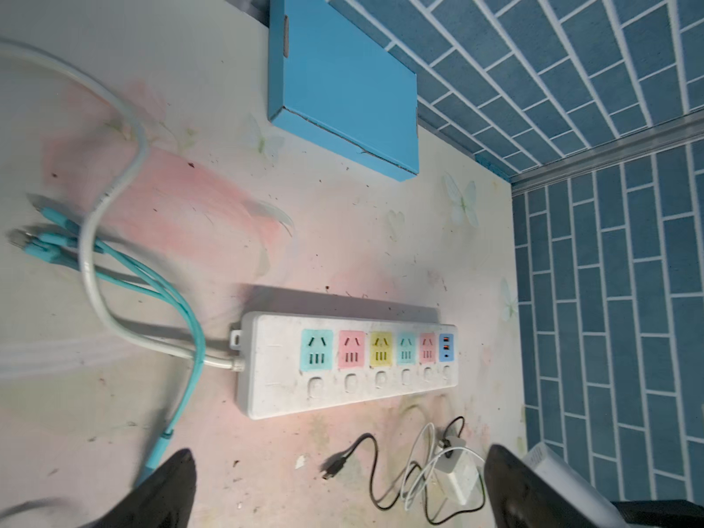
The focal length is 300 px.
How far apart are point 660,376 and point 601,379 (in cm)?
8.0

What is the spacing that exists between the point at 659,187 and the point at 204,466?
2.561ft

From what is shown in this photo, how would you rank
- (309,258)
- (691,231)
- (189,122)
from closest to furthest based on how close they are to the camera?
(189,122) < (309,258) < (691,231)

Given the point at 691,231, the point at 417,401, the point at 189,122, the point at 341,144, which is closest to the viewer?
the point at 189,122

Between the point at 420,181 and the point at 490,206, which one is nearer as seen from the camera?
the point at 420,181

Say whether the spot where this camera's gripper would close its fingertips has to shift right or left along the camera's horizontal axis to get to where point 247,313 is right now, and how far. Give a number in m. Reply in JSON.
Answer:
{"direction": "left", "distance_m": 0.082}

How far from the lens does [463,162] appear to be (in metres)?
0.540

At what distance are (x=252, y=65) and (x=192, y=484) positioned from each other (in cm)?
30.9

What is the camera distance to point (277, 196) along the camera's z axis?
28.2 centimetres

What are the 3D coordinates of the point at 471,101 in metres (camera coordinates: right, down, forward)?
(0.178, -0.226, 0.466)

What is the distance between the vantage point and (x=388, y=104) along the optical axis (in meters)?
0.364

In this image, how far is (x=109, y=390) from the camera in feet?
0.599

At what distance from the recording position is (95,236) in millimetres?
188

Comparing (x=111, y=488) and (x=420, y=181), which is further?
(x=420, y=181)

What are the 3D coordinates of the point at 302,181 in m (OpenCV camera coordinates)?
(-0.051, -0.077, 0.304)

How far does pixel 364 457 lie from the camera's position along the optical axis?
31.7 cm

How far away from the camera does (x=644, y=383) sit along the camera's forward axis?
1.763ft

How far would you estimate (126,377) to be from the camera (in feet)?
0.621

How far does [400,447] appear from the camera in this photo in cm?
35.6

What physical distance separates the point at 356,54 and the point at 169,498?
1.247 feet

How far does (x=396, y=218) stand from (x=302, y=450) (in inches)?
10.85

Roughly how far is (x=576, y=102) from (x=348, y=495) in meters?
0.599

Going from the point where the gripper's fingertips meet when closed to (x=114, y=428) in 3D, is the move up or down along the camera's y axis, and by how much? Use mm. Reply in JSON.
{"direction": "down", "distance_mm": 45}

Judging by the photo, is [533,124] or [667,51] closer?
[667,51]

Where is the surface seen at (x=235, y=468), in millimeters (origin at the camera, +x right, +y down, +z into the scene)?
(-95, 155, 227)

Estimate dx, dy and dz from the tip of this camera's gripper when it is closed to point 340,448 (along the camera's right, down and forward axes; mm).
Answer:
(-8, 123, 205)

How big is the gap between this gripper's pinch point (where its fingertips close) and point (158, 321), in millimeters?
178
